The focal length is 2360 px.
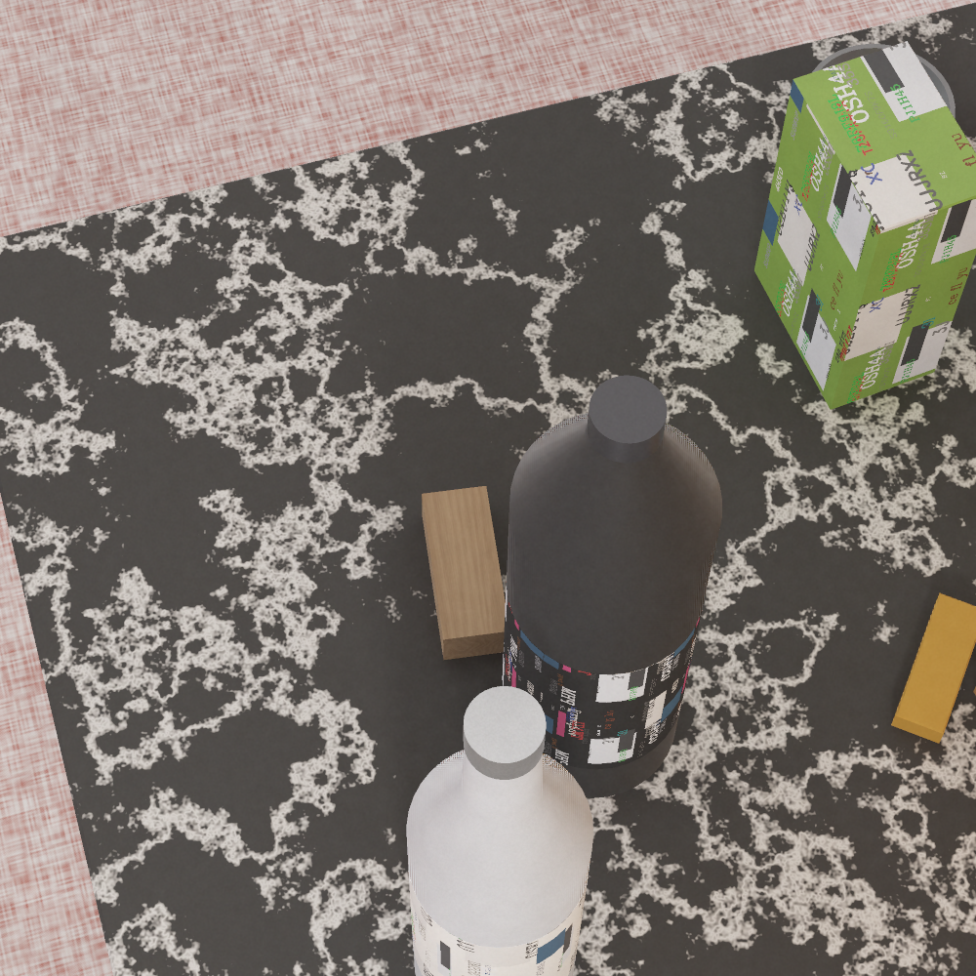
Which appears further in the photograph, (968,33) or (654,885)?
(968,33)

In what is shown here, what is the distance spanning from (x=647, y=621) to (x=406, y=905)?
0.779 feet

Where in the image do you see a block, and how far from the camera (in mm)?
(938, 670), 1179 mm

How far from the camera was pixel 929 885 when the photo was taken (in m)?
1.142

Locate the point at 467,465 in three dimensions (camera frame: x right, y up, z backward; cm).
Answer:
(-1.1, 1.2, -124.6)

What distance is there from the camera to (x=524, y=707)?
85.9 cm

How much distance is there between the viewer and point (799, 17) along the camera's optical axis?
2299 mm

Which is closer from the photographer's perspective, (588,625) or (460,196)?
(588,625)

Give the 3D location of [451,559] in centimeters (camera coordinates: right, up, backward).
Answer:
(-1.8, -3.6, -119.2)

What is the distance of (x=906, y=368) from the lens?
1.256 m

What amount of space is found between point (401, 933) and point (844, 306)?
0.381 meters

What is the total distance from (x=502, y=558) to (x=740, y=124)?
308 millimetres

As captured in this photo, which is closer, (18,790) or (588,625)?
(588,625)

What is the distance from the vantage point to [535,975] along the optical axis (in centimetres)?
102.2

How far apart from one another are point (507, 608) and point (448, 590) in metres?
0.135

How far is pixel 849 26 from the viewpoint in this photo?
229.5cm

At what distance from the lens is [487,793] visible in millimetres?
881

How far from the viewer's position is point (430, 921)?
3.225 ft
